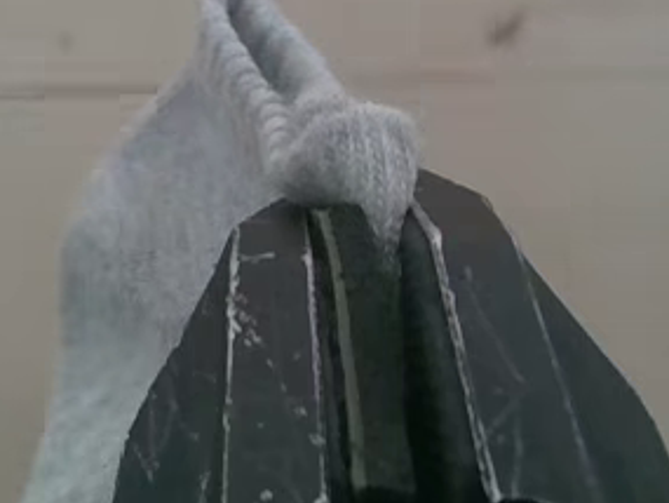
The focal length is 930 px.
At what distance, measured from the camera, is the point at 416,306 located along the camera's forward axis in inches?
2.76

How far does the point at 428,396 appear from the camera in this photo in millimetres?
65

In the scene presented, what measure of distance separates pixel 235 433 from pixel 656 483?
0.088 feet

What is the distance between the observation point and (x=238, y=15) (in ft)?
0.36

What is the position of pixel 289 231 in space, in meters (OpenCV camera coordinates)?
(-0.004, -0.002, 0.075)

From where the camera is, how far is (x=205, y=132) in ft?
0.35

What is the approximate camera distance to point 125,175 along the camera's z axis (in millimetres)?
123

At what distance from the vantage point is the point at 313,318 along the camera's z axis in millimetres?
67

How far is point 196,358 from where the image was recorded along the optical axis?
65 mm

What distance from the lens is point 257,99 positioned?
94 mm

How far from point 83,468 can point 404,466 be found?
5.2 cm

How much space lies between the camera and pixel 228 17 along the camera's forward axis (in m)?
0.11

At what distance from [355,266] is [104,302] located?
53 mm

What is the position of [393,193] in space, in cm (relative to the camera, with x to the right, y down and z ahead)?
(0.5, -0.5, 7.8)

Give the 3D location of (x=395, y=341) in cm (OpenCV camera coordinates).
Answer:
(0.4, 0.7, 7.1)
